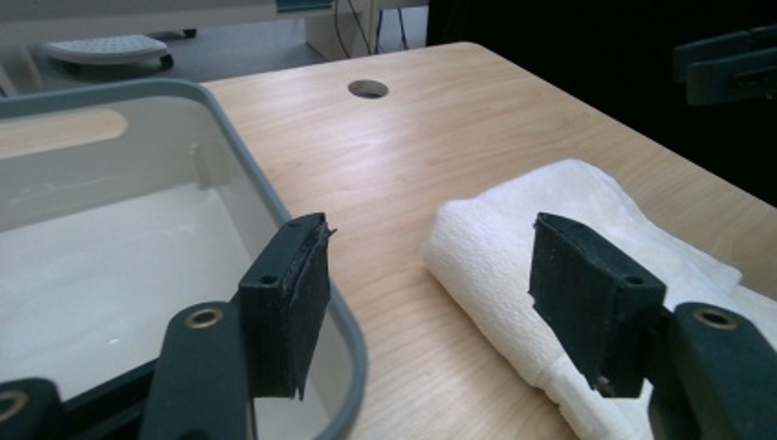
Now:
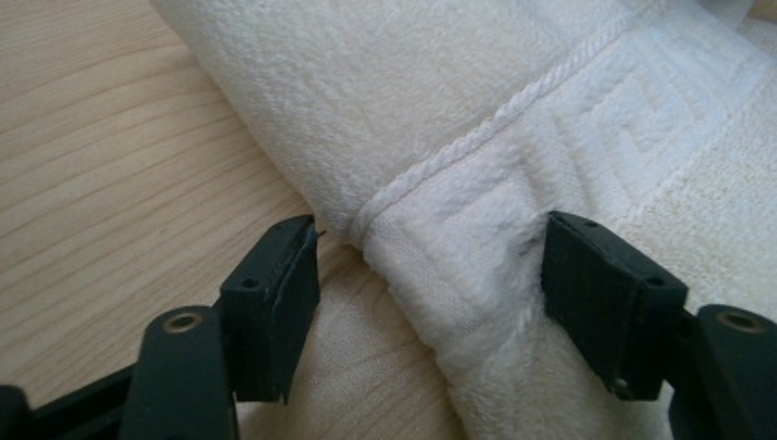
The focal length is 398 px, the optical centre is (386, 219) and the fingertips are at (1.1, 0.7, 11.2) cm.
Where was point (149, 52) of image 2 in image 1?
[406, 272]
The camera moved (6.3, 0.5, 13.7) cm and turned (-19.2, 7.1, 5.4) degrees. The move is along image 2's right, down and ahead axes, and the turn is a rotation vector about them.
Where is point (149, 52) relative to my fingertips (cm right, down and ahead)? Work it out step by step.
In image 1: (406, 272)
Lens distortion: small
Corrected for the turn = (406, 272) rotated by (19.2, -7.1, -5.4) degrees = (355, 137)
Disparity in x = 355 - 149 = 206 px
Pixels from centre = 355 - 386 = -31 px
Depth = (focal length × move right - pixels from centre × move ahead) / disparity = (398 × 6.3 - (-31) × 13.7) / 206 = (2507.4 - (-424.7)) / 206 = 2932.1 / 206 = 14.2 cm
Right of the camera = (x - centre x) × depth / focal length = (149 - 386) × 14.2 / 398 = -8.5 cm
Down from the camera = (y - centre y) × depth / focal length = (52 - 219) × 14.2 / 398 = -6.0 cm
From the fingertips = (right, down, depth) - fingertips = (-8.5, -6.0, 14.2) - (1.1, 0.7, 11.2) = (-9.6, -6.7, 3.0) cm
Between the fingers? no
